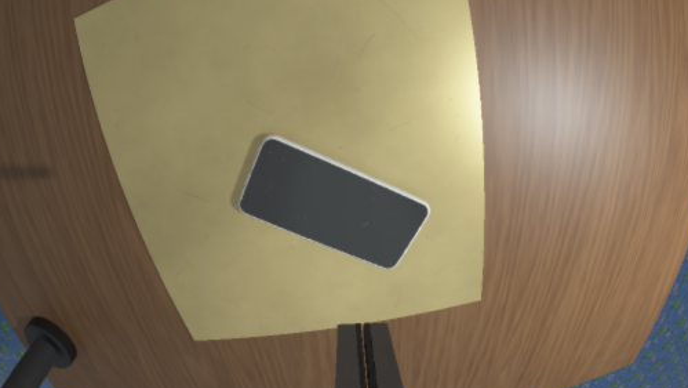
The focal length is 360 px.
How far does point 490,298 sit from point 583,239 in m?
0.127

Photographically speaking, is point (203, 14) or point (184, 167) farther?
point (184, 167)

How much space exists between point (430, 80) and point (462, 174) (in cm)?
8.6

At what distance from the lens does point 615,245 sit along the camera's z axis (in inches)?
13.64

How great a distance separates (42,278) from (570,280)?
0.651 meters

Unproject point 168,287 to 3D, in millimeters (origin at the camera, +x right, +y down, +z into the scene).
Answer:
(-182, 99, 337)

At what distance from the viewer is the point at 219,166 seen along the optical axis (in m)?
0.288

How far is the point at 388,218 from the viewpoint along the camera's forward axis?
30.4 cm

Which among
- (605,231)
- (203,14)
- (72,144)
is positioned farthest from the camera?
(605,231)

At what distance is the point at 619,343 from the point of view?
0.430 m

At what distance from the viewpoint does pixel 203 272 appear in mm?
330

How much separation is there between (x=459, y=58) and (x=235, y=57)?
0.174 m

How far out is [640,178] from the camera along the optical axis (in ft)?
1.026

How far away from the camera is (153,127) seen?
0.889 ft

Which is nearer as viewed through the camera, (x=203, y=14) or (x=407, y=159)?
(x=203, y=14)

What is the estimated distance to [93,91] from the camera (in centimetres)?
25.4

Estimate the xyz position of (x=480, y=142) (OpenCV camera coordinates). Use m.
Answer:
(0.116, -0.043, 0.289)
